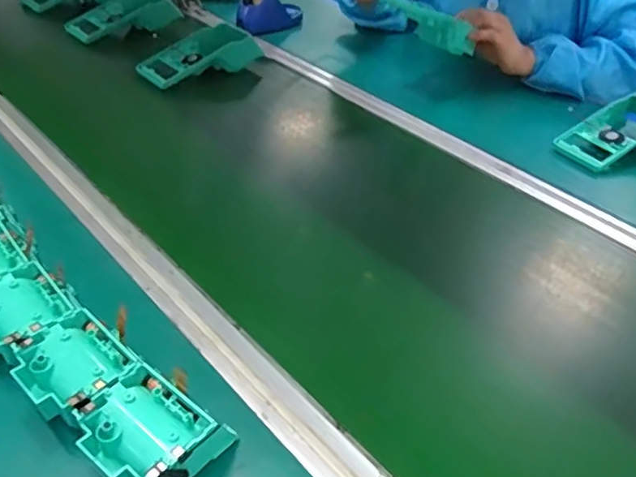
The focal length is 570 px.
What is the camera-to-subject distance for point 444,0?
42.76 inches

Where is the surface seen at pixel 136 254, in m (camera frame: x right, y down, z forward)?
(-0.171, 0.016, 0.549)

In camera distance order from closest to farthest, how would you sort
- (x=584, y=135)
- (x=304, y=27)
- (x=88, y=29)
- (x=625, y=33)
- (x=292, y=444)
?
(x=292, y=444)
(x=584, y=135)
(x=625, y=33)
(x=88, y=29)
(x=304, y=27)

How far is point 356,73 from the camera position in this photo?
38.99 inches

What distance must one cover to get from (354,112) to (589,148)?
1.287ft

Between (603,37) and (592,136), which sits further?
(603,37)

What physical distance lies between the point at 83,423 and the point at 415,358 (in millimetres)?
644

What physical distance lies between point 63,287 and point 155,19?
69.5 centimetres

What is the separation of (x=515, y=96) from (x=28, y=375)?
85.4 cm

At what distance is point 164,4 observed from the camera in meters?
1.01

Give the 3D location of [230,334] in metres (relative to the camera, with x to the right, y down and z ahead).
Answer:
(-0.072, 0.080, 0.475)

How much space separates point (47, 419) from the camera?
0.39m

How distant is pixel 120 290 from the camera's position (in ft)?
1.66

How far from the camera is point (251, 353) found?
46.3 cm

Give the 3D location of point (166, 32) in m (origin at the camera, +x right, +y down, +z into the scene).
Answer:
(-0.269, -0.368, 1.052)

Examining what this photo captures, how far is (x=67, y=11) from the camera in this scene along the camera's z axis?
3.753 feet

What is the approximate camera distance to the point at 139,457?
346 millimetres

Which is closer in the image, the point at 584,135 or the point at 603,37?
the point at 584,135

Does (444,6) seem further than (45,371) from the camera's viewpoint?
Yes

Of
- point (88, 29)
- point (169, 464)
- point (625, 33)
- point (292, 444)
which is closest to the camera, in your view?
point (169, 464)

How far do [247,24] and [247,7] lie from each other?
2.8cm

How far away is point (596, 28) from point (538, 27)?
0.311 feet

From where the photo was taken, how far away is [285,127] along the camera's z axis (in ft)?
4.08
